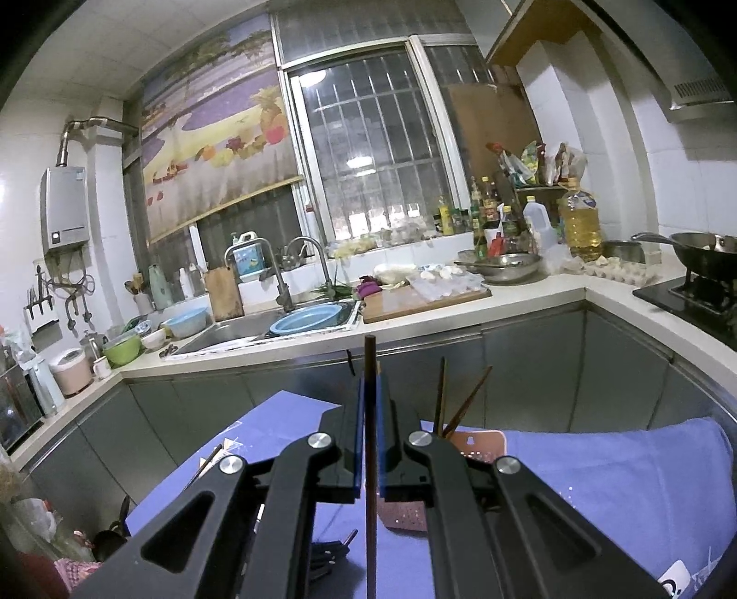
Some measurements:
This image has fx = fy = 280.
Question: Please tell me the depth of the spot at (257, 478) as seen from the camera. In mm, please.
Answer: 65 mm

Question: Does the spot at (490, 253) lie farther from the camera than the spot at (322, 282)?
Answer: no

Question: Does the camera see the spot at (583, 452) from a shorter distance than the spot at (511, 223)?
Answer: yes

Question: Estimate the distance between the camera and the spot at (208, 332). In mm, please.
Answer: 1176 mm

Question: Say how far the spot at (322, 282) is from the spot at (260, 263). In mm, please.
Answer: 331 mm

